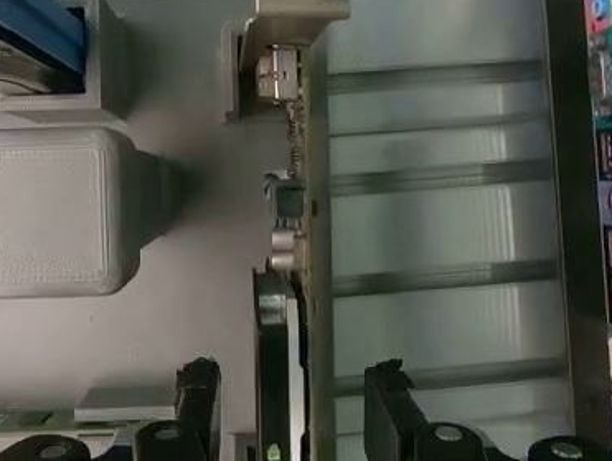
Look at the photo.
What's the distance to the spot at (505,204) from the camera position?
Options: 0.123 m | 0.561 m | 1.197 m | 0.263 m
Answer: 0.263 m
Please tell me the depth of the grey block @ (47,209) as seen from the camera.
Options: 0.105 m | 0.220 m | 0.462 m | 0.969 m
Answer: 0.105 m
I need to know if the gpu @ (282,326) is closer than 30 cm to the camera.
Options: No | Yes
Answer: Yes
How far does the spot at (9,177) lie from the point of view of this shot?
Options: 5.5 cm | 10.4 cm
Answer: 10.4 cm
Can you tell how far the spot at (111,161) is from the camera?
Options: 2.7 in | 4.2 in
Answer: 4.2 in
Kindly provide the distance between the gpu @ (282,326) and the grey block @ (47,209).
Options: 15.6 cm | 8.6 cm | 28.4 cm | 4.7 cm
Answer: 8.6 cm
